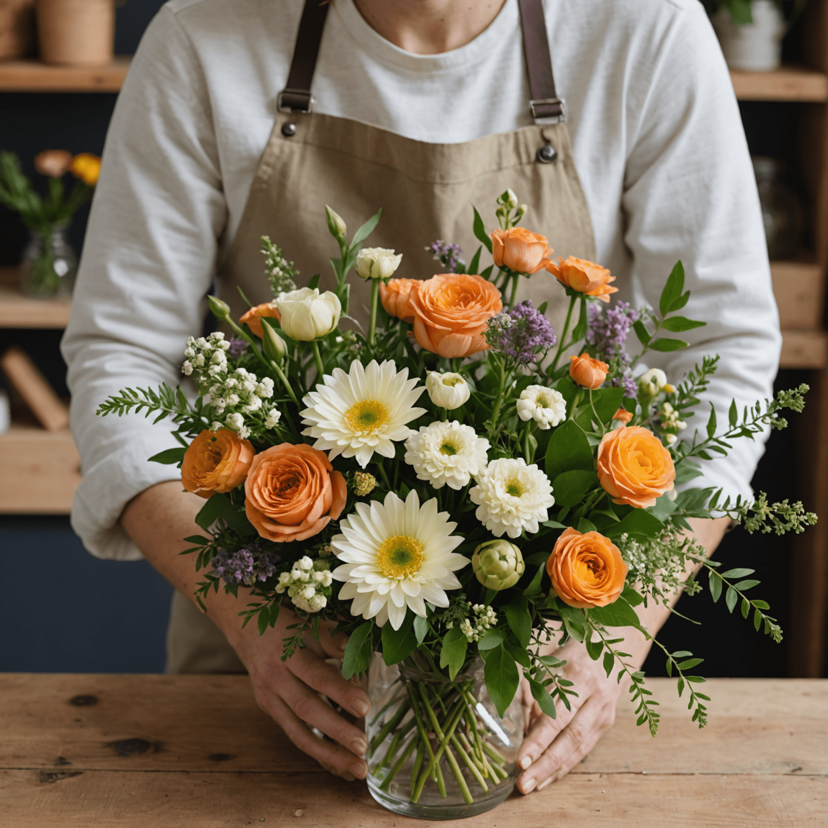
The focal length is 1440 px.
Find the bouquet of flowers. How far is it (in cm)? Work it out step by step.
Location: (457, 489)
Edges: (129, 389), (780, 633)
Size in the image = √((780 − 129)² + (633 − 389)²) = 695 px
Real size ≈ 45.1 cm
Distance = focal length × real size / size in the image = 1440 × 45.1 / 695 = 93.4 cm
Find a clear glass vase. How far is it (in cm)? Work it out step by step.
Location: (438, 742)
Edges: (368, 682), (504, 798)
Size in the image = √((504 − 368)² + (798 − 682)²) = 179 px
Real size ≈ 12.8 cm
Distance = focal length × real size / size in the image = 1440 × 12.8 / 179 = 103.0 cm
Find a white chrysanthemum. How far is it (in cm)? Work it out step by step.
Location: (397, 557)
Edges: (345, 600), (446, 512)
Size in the image = √((446 − 345)² + (600 − 512)²) = 134 px
Real size ≈ 8.4 cm
Distance = focal length × real size / size in the image = 1440 × 8.4 / 134 = 90.3 cm
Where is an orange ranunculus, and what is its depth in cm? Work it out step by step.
Location: (292, 492)
Edges: (244, 505), (344, 480)
Size in the image = √((344 − 244)² + (505 − 480)²) = 103 px
Real size ≈ 6.4 cm
Distance = focal length × real size / size in the image = 1440 × 6.4 / 103 = 89.5 cm
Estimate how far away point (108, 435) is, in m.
1.217
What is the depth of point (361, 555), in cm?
90.0
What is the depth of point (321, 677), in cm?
105.1
